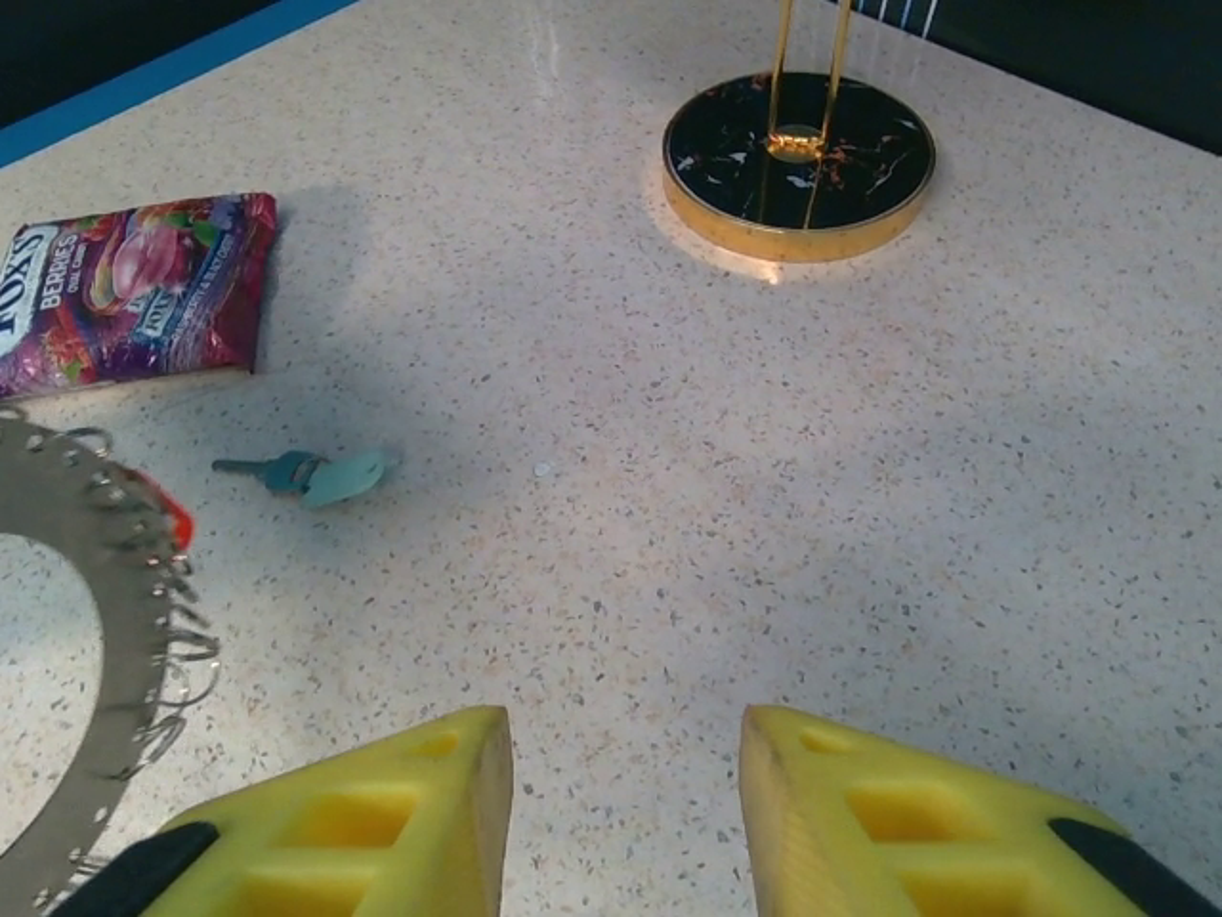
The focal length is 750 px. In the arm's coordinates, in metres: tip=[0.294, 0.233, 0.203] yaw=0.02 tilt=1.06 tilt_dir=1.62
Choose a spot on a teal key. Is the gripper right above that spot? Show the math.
Teal key: at (317, 474)
Where the gripper would land: (650, 891)
Offset right in the image ≈ -0.151 m
Offset up in the image ≈ 0.170 m
Image right, in the arm's axes = (cos(yaw), sin(yaw)) = (cos(0.02), sin(0.02)) = (1.000, 0.020)
Image up, in the arm's axes = (-sin(yaw), cos(yaw)) = (-0.020, 1.000)
Move = offset right * image right + offset up * image up = -0.151 * (1.000, 0.020) + 0.170 * (-0.020, 1.000) = (-0.154, 0.167) m
Target = tip + move = (0.294, 0.233) + (-0.154, 0.167) = (0.140, 0.400) m
Length of the move = sqrt((-0.154)^2 + 0.167^2) = 0.227 m
Lined up (within 0.02 m)? 0.227 >= 0.02, so no
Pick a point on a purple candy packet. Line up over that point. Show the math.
Purple candy packet: at (134, 287)
Where the gripper would land: (650, 891)
Offset right in the image ≈ -0.262 m
Offset up in the image ≈ 0.272 m
Image right, in the arm's axes = (cos(yaw), sin(yaw)) = (cos(0.02), sin(0.02)) = (1.000, 0.020)
Image up, in the arm's axes = (-sin(yaw), cos(yaw)) = (-0.020, 1.000)
Move = offset right * image right + offset up * image up = -0.262 * (1.000, 0.020) + 0.272 * (-0.020, 1.000) = (-0.267, 0.267) m
Target = tip + move = (0.294, 0.233) + (-0.267, 0.267) = (0.027, 0.500) m
Length of the move = sqrt((-0.267)^2 + 0.267^2) = 0.378 m
Lined up before the move (within 0.02 m)? 0.378 >= 0.02, so no
